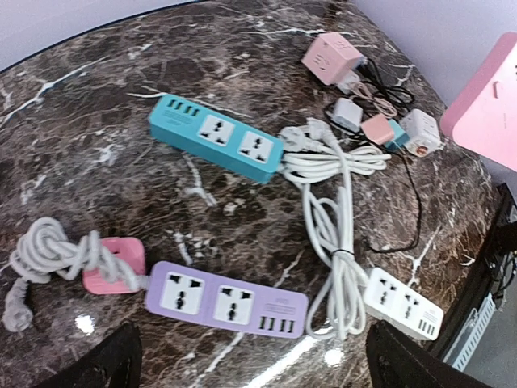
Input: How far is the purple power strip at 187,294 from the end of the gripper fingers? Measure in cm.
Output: 15.7 centimeters
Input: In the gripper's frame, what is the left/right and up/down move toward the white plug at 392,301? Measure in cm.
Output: 17.0 centimeters to the right, 15.2 centimeters down
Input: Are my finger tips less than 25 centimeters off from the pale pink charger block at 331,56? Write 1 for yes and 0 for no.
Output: 0
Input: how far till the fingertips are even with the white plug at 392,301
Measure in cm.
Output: 15.5 centimeters
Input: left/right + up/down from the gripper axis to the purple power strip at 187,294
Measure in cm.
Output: 6.0 centimeters to the left, 8.9 centimeters down
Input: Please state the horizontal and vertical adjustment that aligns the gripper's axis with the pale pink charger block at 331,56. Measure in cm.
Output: 11.3 centimeters to the right, 12.5 centimeters up
